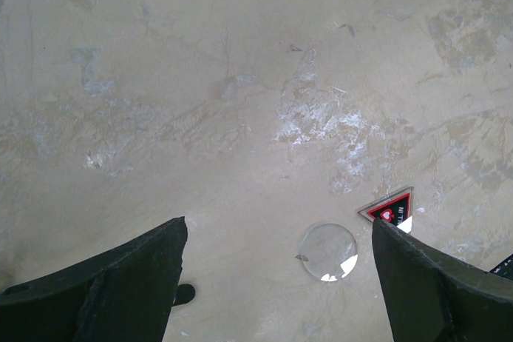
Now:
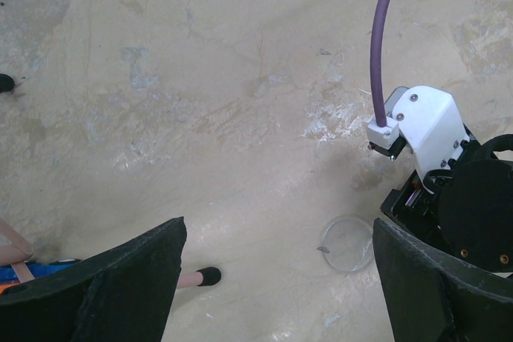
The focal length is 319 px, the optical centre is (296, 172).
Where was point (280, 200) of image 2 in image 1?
[254, 208]
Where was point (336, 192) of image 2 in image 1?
[313, 197]
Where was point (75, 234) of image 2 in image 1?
[31, 258]
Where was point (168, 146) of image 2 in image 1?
[129, 156]
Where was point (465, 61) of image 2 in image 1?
[441, 54]
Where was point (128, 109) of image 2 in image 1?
[83, 117]
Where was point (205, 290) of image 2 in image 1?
[179, 308]
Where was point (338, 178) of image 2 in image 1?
[314, 182]
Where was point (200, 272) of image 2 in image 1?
hidden
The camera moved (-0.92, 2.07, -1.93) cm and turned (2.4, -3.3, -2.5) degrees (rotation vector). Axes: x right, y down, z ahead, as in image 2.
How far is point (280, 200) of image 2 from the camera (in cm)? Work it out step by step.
In image 1: (254, 208)
Lens distortion: small
With the camera's turn undone = (254, 208) rotated by (-2.4, 3.3, 2.5) degrees = (271, 220)
Shift in y = 220 - 200 = 20 px
Pixels from centre = 220 - 172 = 48 px
Depth = (focal length * move down - pixels from centre * move ahead) / shift = (319 * 2.07 - 48 * (-1.93)) / 20 = (660.33 - (-92.64)) / 20 = 752.97 / 20 = 37.6 cm
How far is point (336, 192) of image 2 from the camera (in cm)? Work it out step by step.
In image 1: (313, 197)
Lens distortion: small
With the camera's turn undone = (313, 197) rotated by (-2.4, 3.3, 2.5) degrees = (330, 212)
Shift in y = 212 - 192 = 20 px
Pixels from centre = 212 - 172 = 40 px
Depth = (focal length * move down - pixels from centre * move ahead) / shift = (319 * 2.07 - 40 * (-1.93)) / 20 = (660.33 - (-77.2)) / 20 = 737.53 / 20 = 36.9 cm
